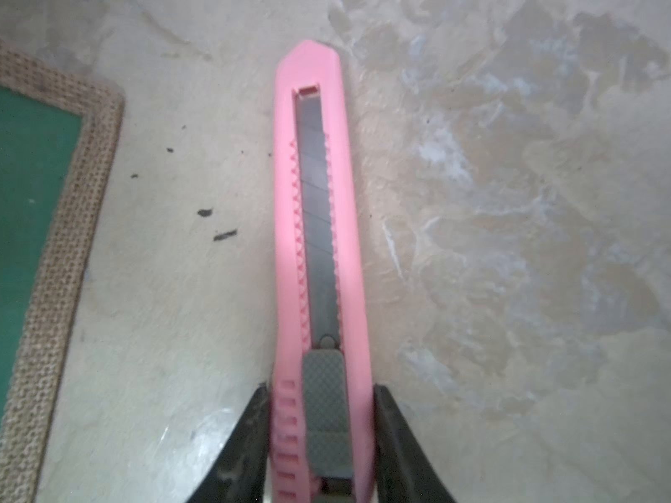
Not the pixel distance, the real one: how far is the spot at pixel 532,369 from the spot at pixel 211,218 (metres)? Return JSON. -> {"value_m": 0.125}
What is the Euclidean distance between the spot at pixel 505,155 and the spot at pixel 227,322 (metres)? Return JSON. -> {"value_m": 0.117}
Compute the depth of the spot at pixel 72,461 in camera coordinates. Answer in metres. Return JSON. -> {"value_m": 0.096}
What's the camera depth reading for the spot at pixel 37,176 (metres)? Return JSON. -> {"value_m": 0.096}
